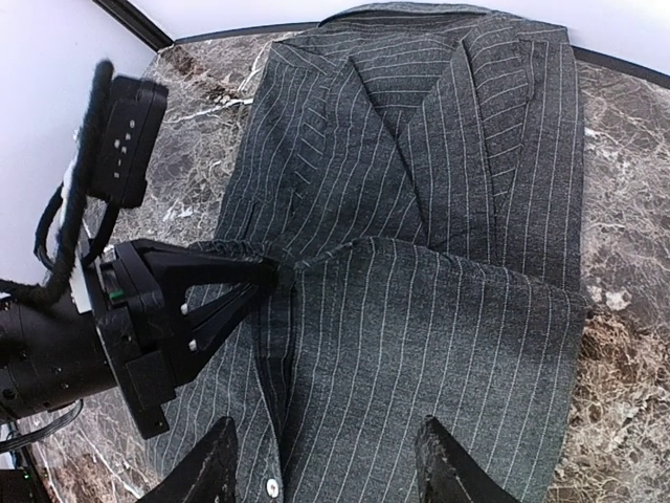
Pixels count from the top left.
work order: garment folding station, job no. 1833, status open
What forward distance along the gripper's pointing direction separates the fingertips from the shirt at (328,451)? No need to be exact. 2in
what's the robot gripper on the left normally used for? it's used for grabbing, holding and moving things.
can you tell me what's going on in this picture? a black robot gripper on the left is at a dark grey pinstriped garment that's laid out partly folded on a brown and grey marbled surface, with the tips of another gripper showing at the bottom edge.
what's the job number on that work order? the job number is 1833.
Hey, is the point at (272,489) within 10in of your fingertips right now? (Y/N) Y
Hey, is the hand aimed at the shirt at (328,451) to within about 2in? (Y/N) N
